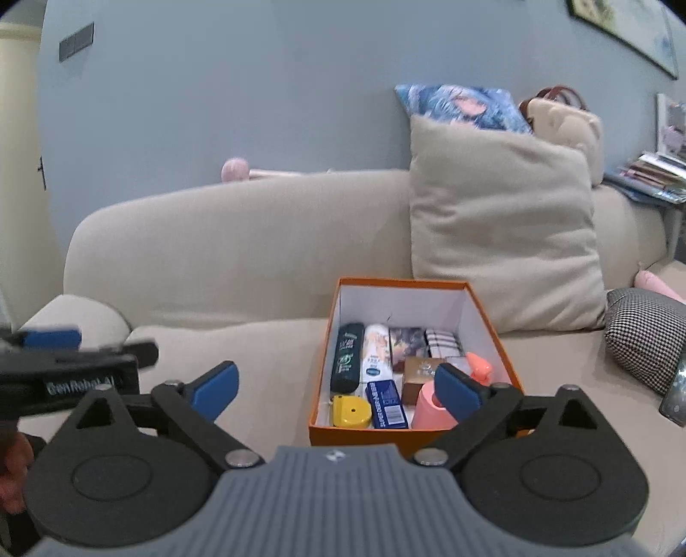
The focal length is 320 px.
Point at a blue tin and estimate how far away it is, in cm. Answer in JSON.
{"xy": [385, 404], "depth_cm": 41.3}
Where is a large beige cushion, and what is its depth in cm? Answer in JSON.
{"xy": [502, 223], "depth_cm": 50.6}
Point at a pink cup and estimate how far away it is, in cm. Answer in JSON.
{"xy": [429, 409], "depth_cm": 32.8}
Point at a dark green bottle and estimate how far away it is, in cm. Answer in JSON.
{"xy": [346, 358], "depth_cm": 47.2}
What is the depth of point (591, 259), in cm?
50.3
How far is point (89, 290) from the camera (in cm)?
63.5
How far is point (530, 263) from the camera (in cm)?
51.5
